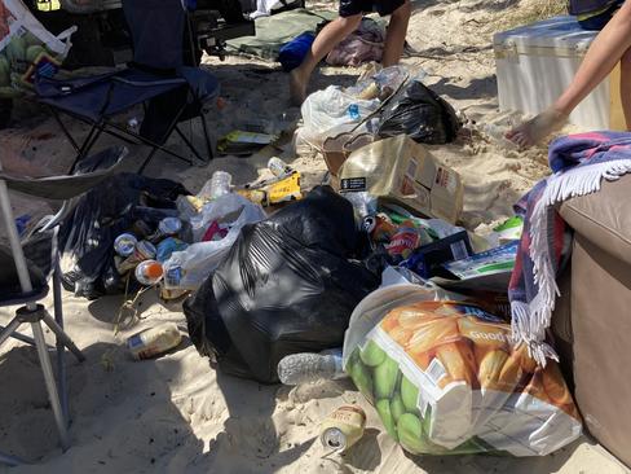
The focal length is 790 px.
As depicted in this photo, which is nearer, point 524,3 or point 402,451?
point 402,451

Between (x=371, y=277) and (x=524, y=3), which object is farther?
(x=524, y=3)

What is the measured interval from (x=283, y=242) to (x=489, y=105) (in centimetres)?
281

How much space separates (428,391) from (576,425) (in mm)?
421

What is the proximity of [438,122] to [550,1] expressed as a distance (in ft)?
10.8

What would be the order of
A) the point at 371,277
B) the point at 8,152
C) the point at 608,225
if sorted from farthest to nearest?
the point at 8,152
the point at 371,277
the point at 608,225

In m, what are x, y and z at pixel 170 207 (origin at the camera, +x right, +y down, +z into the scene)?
(-0.66, -0.13, 3.61)

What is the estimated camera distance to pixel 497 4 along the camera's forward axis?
7.34 meters

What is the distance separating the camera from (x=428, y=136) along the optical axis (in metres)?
4.22

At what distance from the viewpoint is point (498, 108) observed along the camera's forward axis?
4.89m

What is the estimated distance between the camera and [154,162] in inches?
187

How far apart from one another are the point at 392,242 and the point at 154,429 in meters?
1.04

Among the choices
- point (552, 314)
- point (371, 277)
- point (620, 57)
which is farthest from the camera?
point (620, 57)

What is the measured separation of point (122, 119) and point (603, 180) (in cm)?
398

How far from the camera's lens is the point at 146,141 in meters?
4.38

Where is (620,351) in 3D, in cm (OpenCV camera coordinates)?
(72, 27, 184)

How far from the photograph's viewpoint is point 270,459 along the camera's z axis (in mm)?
2237

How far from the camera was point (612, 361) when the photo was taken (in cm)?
188

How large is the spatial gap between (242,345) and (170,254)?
32.6 inches

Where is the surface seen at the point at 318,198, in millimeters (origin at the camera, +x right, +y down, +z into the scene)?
(12, -134, 2771)

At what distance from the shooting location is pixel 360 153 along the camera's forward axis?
3.45 meters

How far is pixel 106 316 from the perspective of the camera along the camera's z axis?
3161 millimetres

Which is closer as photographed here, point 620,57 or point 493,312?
point 493,312
